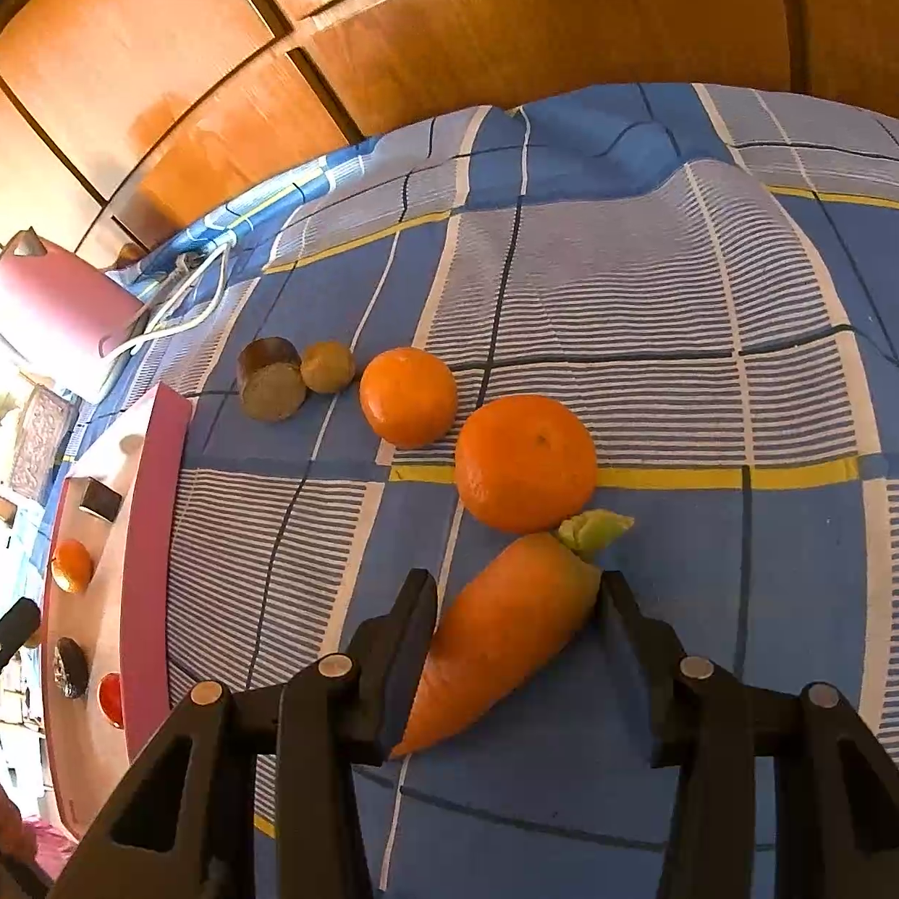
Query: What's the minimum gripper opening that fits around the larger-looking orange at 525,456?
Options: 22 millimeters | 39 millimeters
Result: 39 millimeters
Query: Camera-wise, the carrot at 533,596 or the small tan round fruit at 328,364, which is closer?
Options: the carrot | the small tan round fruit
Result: the carrot
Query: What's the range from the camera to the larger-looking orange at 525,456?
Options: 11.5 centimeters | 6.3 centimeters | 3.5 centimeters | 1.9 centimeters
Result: 11.5 centimeters
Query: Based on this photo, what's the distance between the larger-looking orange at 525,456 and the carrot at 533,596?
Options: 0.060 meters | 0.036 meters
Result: 0.036 meters
